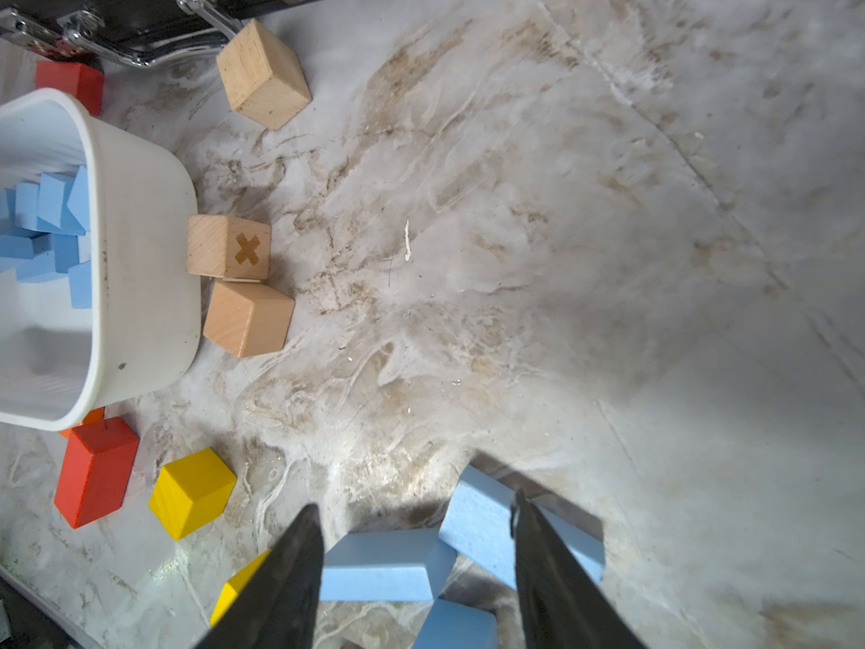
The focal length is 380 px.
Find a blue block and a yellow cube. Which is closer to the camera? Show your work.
Blue block: at (391, 565), depth ≈ 16.2 cm
Yellow cube: at (195, 482), depth ≈ 21.8 cm
Comparison: 16.2 < 21.8
Answer: blue block
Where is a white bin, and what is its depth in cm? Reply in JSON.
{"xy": [21, 359], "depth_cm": 31.3}
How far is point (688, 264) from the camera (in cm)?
13.9
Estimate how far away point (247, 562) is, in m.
0.23
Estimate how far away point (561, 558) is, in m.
0.07
